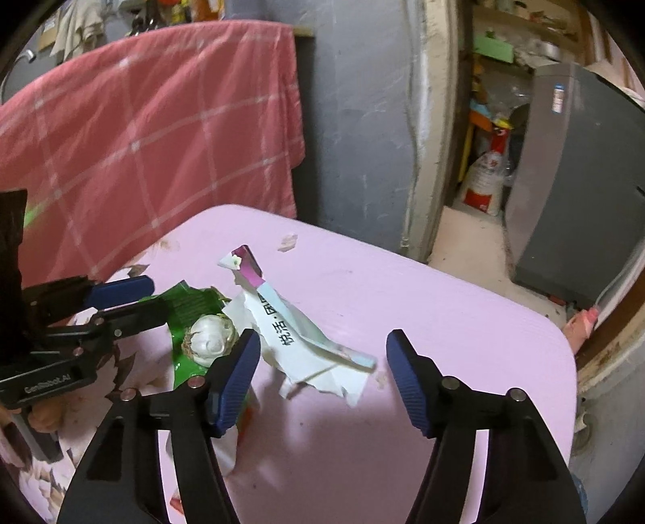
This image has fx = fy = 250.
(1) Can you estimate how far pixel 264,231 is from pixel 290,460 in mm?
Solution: 208 millimeters
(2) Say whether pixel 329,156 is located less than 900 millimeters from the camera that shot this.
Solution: Yes
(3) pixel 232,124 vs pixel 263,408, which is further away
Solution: Pixel 232,124
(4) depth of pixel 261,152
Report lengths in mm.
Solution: 358 millimeters
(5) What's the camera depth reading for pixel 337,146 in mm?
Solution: 466 millimeters
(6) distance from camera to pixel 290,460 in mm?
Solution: 102 millimeters
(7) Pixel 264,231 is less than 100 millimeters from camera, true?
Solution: No
